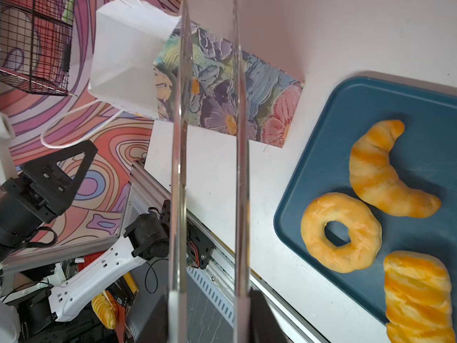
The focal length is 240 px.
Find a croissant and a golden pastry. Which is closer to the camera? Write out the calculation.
Croissant: pixel (379, 188), depth ≈ 29.4 cm
Golden pastry: pixel (335, 207), depth ≈ 34.2 cm
Comparison: 29.4 < 34.2
Answer: croissant
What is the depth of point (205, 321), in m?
0.56
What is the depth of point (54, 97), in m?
0.58
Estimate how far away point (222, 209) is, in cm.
53.0
